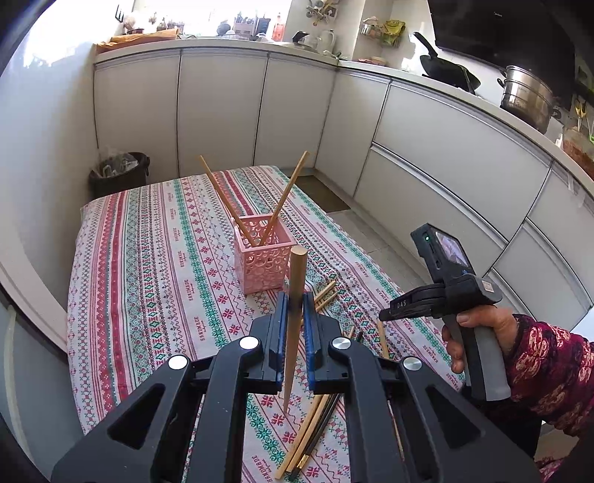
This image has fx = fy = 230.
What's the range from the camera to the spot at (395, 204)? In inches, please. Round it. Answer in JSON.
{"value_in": 37}
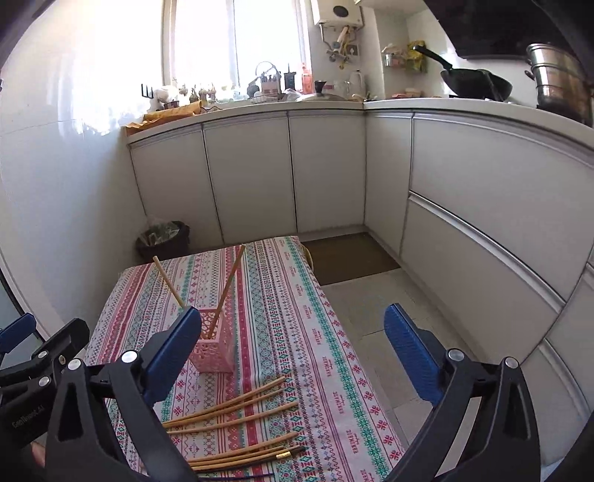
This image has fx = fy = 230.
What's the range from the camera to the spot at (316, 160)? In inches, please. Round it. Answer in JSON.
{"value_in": 43}
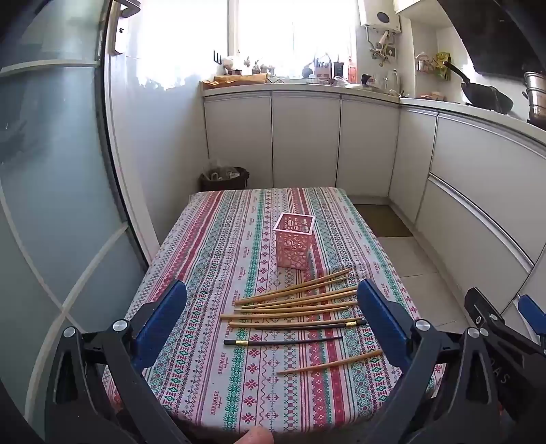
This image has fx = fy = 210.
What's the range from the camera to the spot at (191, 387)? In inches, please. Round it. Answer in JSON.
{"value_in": 9}
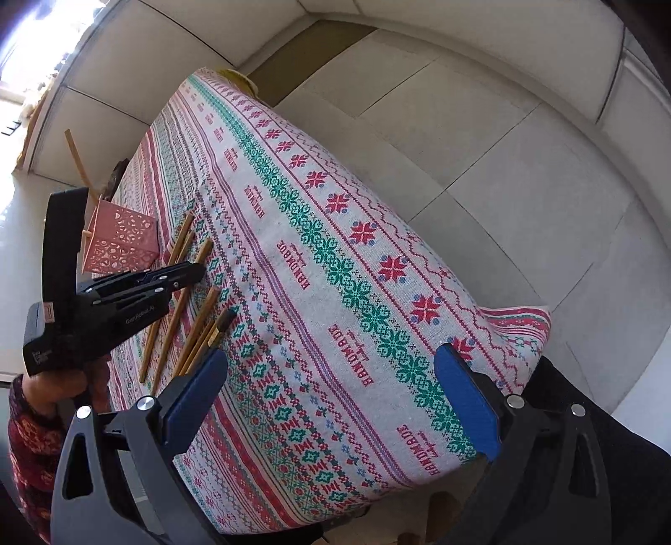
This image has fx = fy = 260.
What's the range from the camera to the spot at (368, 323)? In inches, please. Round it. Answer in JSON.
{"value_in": 6}
